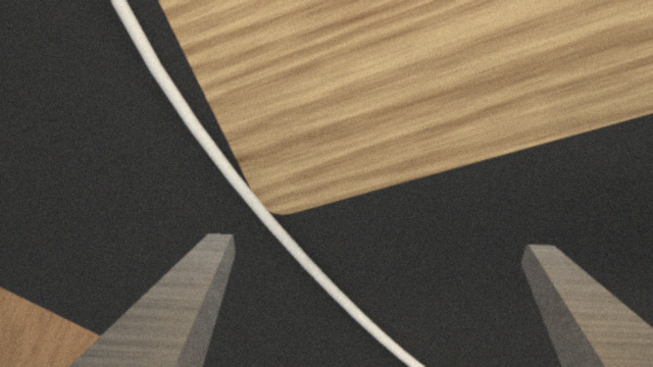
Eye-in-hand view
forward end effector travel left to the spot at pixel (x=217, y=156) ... 10 centimeters
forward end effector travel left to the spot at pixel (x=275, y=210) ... 10 centimeters
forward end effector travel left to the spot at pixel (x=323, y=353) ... 9 centimeters
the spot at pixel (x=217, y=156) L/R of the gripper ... left
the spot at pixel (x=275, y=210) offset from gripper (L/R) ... left by 5 centimeters
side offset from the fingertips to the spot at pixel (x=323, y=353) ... left by 2 centimeters
